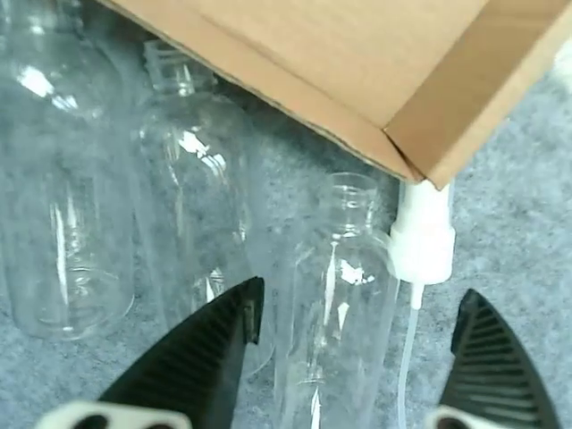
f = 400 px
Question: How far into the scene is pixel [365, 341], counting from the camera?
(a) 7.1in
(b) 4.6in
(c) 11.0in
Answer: (a) 7.1in

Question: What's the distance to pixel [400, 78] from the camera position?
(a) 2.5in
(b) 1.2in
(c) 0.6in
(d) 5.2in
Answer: (d) 5.2in

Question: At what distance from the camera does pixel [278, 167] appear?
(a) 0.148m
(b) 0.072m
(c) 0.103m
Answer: (a) 0.148m

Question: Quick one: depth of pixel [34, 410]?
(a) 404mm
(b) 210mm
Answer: (b) 210mm

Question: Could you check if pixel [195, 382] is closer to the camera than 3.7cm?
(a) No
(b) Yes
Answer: (a) No

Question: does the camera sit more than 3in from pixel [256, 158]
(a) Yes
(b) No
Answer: (a) Yes

